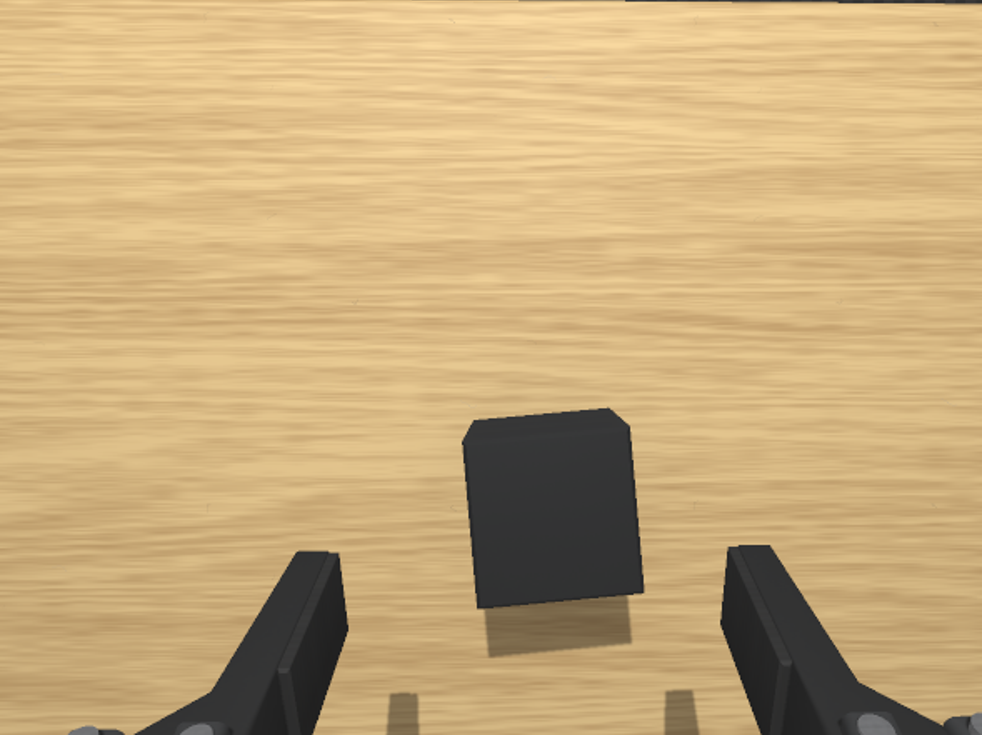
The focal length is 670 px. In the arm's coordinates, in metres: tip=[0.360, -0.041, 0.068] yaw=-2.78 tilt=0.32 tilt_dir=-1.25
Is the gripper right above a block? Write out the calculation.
Block: at (552, 509)
Spot straight below the gripper: (530, 511)
Offset right in the image ~ 0.007 m
Offset up in the image ~ 0.001 m
Image right, in the arm's axes = (cos(yaw), sin(yaw)) = (cos(-2.78), sin(-2.78)) = (-0.935, -0.354)
Image up, in the arm's axes = (-sin(yaw), cos(yaw)) = (0.354, -0.935)
Move = offset right * image right + offset up * image up = 0.007 * (-0.935, -0.354) + 0.001 * (0.354, -0.935) = (-0.006, -0.003) m
Target = tip + move = (0.360, -0.041) + (-0.006, -0.003) = (0.354, -0.044) m
Length of the move = sqrt((-0.006)**2 + (-0.003)**2) = 0.007 m
Lined up (within 0.02 m)? 0.007 < 0.02, so yes
